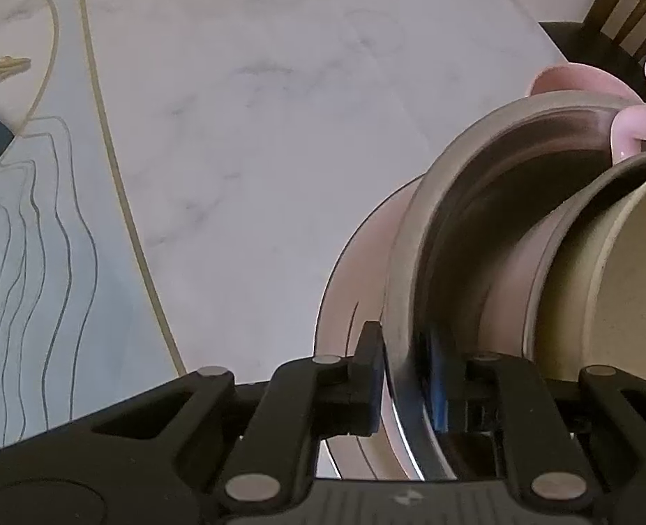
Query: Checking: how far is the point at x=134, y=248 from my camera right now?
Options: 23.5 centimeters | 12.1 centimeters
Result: 23.5 centimeters
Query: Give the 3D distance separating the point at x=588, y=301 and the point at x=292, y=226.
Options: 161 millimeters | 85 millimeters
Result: 161 millimeters
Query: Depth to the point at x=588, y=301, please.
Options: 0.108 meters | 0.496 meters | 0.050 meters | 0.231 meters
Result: 0.108 meters
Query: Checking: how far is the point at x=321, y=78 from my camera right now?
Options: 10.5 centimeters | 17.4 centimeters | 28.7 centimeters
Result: 28.7 centimeters
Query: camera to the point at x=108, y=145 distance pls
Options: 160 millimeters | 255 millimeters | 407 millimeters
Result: 255 millimeters
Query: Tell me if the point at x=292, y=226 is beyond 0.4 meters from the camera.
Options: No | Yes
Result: No
